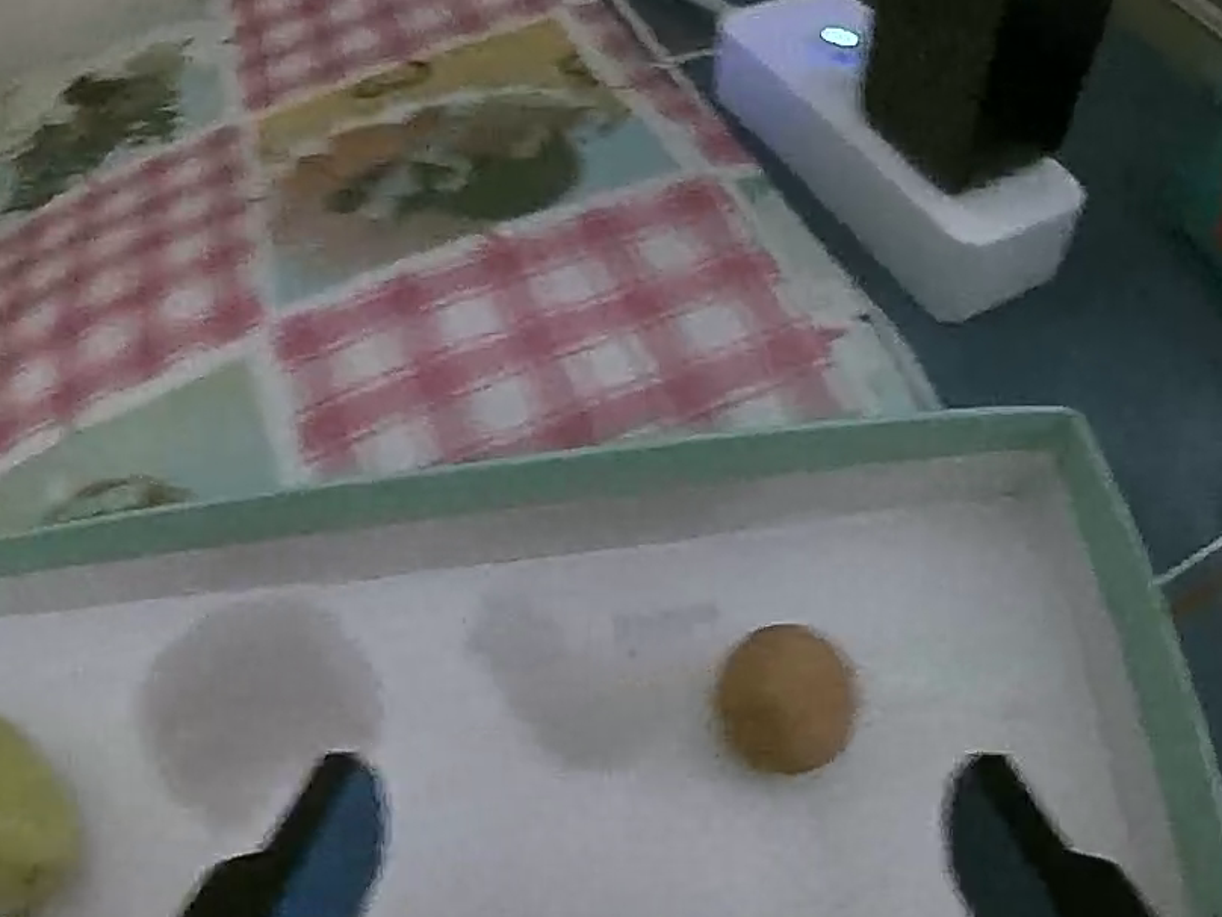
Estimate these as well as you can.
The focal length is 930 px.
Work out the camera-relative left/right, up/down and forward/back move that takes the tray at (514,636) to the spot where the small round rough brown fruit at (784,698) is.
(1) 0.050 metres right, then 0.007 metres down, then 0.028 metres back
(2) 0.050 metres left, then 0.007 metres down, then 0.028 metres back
(1) 0.050 metres right, then 0.007 metres down, then 0.028 metres back
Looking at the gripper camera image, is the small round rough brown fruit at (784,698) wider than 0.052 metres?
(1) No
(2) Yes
(1) No
